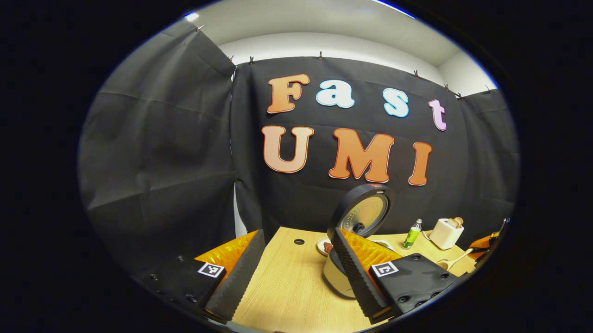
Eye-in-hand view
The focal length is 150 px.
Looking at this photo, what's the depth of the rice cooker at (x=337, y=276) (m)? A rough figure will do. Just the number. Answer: 0.32
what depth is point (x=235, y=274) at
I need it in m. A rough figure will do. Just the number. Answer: 0.06
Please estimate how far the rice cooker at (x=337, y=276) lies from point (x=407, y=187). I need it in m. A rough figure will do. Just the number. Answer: 0.77
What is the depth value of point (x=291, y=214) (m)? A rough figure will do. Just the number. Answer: 0.97
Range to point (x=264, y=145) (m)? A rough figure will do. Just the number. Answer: 0.94
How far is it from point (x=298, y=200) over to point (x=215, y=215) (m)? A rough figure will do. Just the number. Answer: 0.55
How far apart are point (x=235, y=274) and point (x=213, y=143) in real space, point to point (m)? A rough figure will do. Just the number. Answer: 0.91
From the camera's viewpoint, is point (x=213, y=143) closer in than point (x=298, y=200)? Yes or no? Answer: yes
